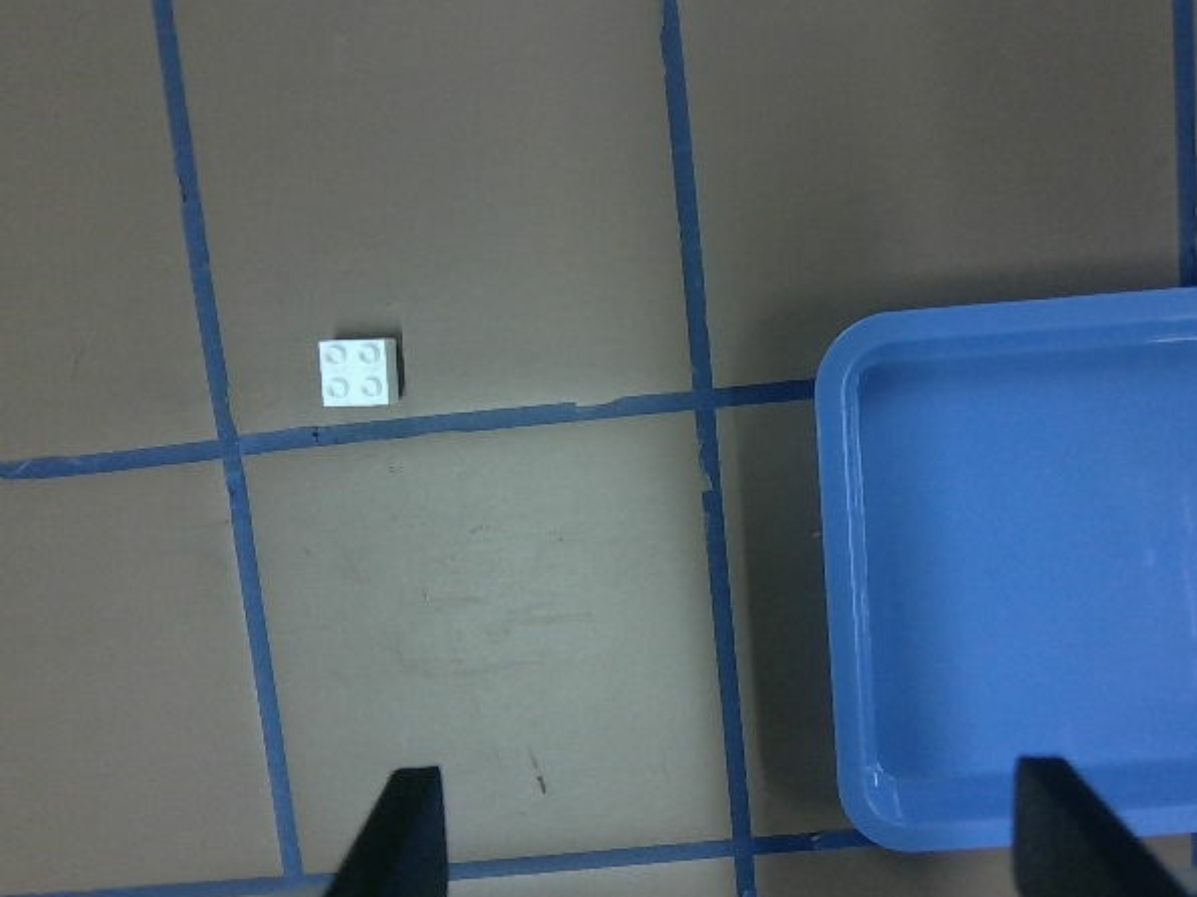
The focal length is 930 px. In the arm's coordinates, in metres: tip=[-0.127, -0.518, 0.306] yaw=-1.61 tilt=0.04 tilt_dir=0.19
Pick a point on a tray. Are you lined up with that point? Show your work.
Tray: at (1069, 566)
Where the gripper would land: (684, 513)
Error right in the image ≈ 0.193 m
Error up in the image ≈ -0.030 m
Image right, in the arm's axes = (cos(yaw), sin(yaw)) = (cos(-1.61), sin(-1.61)) = (-0.039, -0.999)
Image up, in the arm's axes = (-sin(yaw), cos(yaw)) = (0.999, -0.039)
Move = error right × image right + error up × image up = 0.193 × (-0.039, -0.999) + (-0.030) × (0.999, -0.039) = (-0.037, -0.192) m
Target = tip + move = (-0.127, -0.518) + (-0.037, -0.192) = (-0.164, -0.710) m
Length of the move = √((-0.037)² + (-0.192)²) = 0.196 m
Lined up (within 0.02 m)? 0.196 ≥ 0.02, so no
